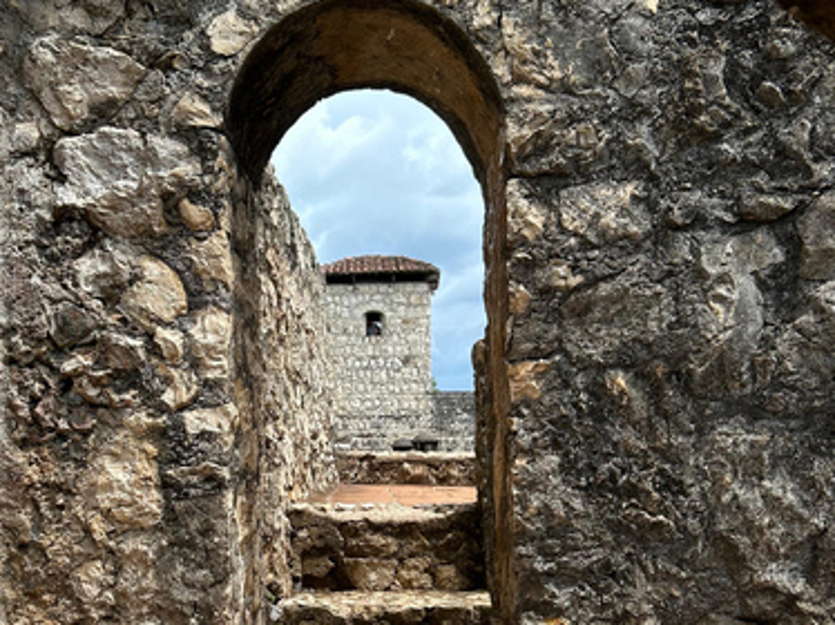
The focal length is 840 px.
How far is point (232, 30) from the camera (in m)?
2.699
